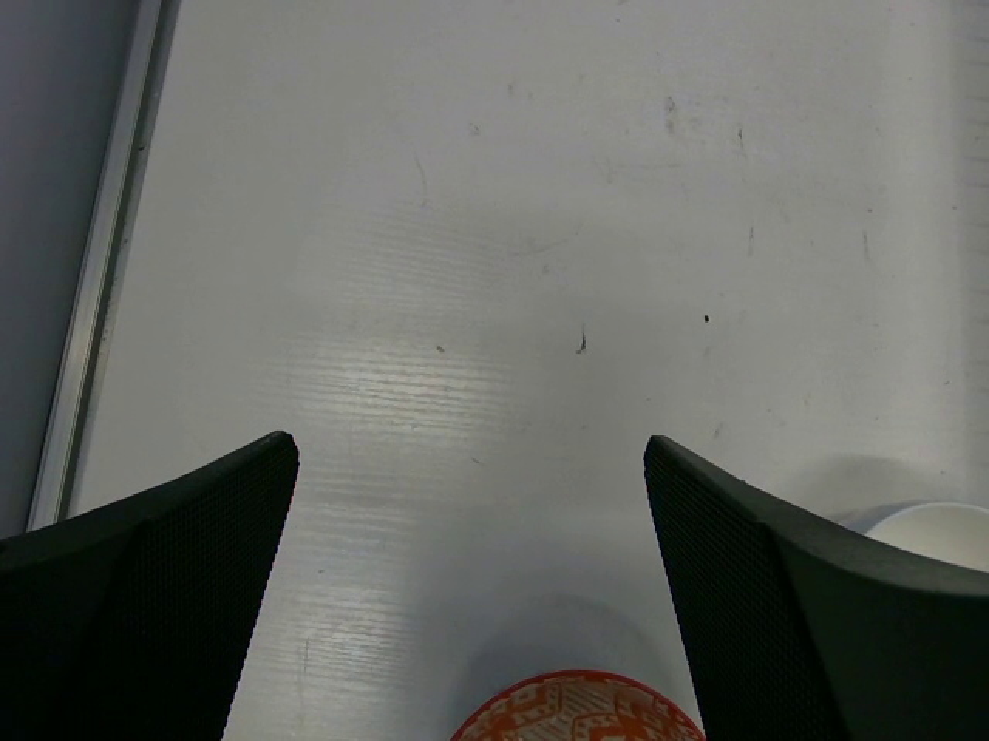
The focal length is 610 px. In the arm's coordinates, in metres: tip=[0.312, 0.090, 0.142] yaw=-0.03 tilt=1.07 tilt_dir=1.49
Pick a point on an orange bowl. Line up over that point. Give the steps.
Orange bowl: at (561, 706)
Where the gripper would land: (453, 465)
Offset right in the picture ≈ 0.040 m
Offset up in the picture ≈ -0.087 m
Picture right, in the arm's axes = (cos(yaw), sin(yaw)) = (cos(-0.03), sin(-0.03)) = (1.000, -0.030)
Picture up, in the arm's axes = (-sin(yaw), cos(yaw)) = (0.030, 1.000)
Move = offset right · picture right + offset up · picture up = 0.040 · (1.000, -0.030) + (-0.087) · (0.030, 1.000) = (0.037, -0.088) m
New position = tip + move = (0.312, 0.090) + (0.037, -0.088) = (0.349, 0.002) m
Length of the move = √(0.037² + (-0.088)²) = 0.095 m
Already lined up (within 0.02 m)? 0.095 ≥ 0.02, so no
